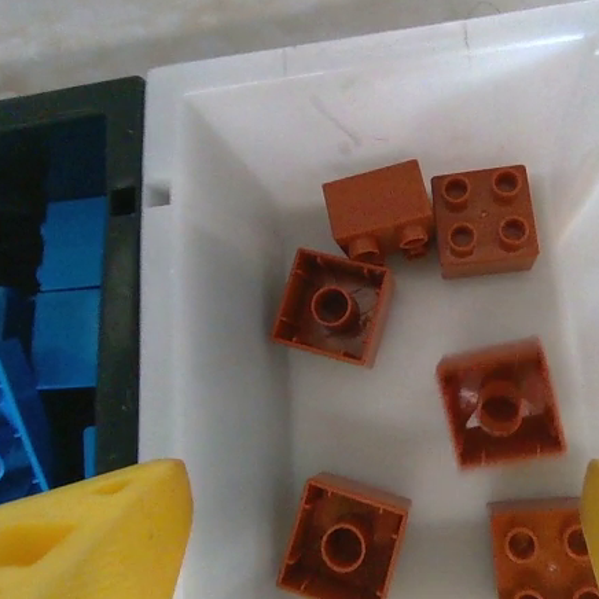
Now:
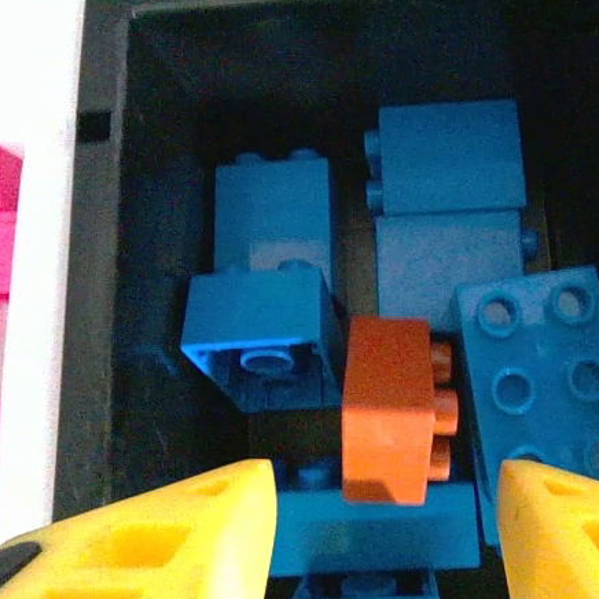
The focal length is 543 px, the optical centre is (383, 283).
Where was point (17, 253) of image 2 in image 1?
out of view
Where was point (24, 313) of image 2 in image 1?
out of view
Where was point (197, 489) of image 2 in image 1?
on the gripper
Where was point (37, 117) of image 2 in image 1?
out of view
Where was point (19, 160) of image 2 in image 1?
out of view
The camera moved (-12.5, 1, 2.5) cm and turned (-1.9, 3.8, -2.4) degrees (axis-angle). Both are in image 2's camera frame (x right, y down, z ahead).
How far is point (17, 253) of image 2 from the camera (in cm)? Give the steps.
Match in image 1: out of view, so can't triangulate
Depth by eye ≈ 10.2 cm
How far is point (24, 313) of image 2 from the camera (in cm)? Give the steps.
Match in image 1: out of view, so can't triangulate
Depth by eye ≈ 9.9 cm
